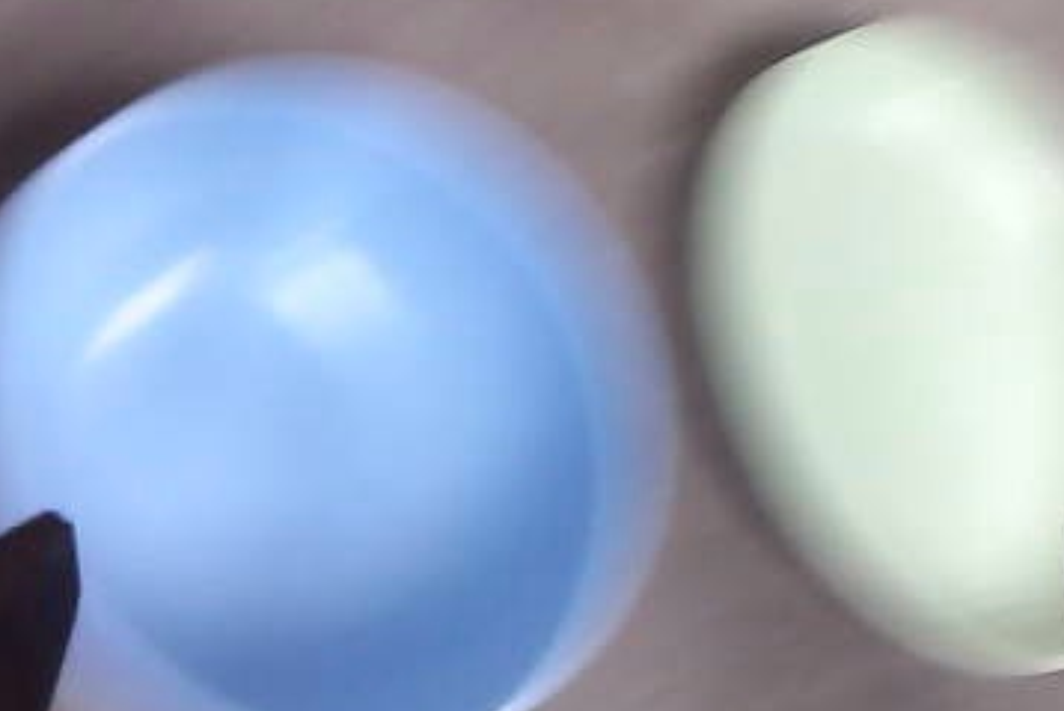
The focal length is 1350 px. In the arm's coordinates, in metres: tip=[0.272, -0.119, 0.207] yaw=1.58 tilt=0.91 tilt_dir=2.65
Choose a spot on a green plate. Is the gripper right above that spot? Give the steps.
Green plate: pixel (946, 313)
Where the gripper would land: (84, 691)
Offset right in the image ≈ 0.247 m
Offset up in the image ≈ 0.120 m
Image right, in the arm's axes = (cos(yaw), sin(yaw)) = (cos(1.58), sin(1.58)) = (-0.009, 1.000)
Image up, in the arm's axes = (-sin(yaw), cos(yaw)) = (-1.000, -0.009)
Move = offset right · image right + offset up · image up = 0.247 · (-0.009, 1.000) + 0.120 · (-1.000, -0.009) = (-0.122, 0.246) m
Goal = tip + move = (0.272, -0.119) + (-0.122, 0.246) = (0.150, 0.127) m
Length of the move = √((-0.122)² + 0.246²) = 0.275 m
Lined up (within 0.02 m)? 0.275 ≥ 0.02, so no
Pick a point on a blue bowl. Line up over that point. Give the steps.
Blue bowl: pixel (316, 349)
Where the gripper would land: (84, 691)
Offset right in the image ≈ 0.040 m
Offset up in the image ≈ 0.076 m
Image right, in the arm's axes = (cos(yaw), sin(yaw)) = (cos(1.58), sin(1.58)) = (-0.009, 1.000)
Image up, in the arm's axes = (-sin(yaw), cos(yaw)) = (-1.000, -0.009)
Move = offset right · image right + offset up · image up = 0.040 · (-0.009, 1.000) + 0.076 · (-1.000, -0.009) = (-0.076, 0.039) m
Goal = tip + move = (0.272, -0.119) + (-0.076, 0.039) = (0.196, -0.080) m
Length of the move = √((-0.076)² + 0.039²) = 0.085 m
Lined up before moving (within 0.02 m)? 0.085 ≥ 0.02, so no
